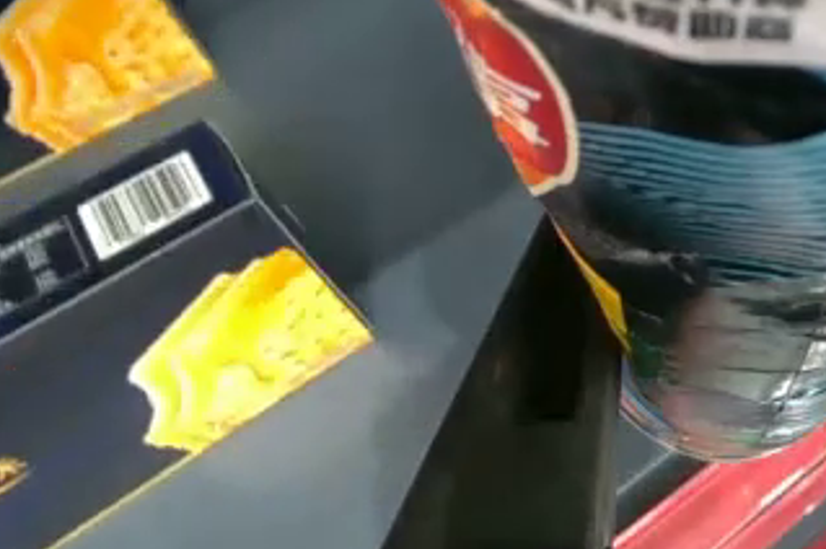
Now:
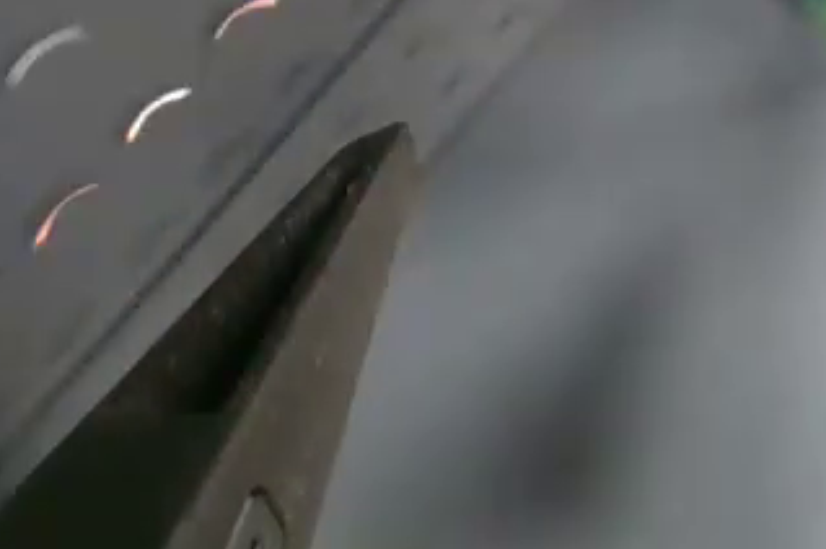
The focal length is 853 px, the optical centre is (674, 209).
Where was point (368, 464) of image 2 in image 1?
[345, 11]
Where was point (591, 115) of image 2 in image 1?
out of view
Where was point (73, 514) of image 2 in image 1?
on the gripper
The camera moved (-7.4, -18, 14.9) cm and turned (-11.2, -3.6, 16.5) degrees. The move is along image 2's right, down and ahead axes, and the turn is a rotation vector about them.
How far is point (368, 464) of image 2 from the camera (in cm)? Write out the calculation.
Same point in image 1: (345, 11)
Lens distortion: small
Without the rotation = (345, 11) rotated by (11.2, 3.6, -16.5) degrees = (321, -65)
Shift in y = -65 - 464 = -529 px
Pixels from centre = -65 - 209 = -274 px
Depth = (focal length * move down - pixels from centre * move ahead) / shift = (853 * (-18) - (-274) * 14.9) / (-529) = (-15354 - (-4082.6)) / (-529) = -11271.4 / (-529) = 21.3 cm
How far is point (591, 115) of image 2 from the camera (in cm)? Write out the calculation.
Same point in image 1: out of view, so can't triangulate
Depth: about 23.3 cm
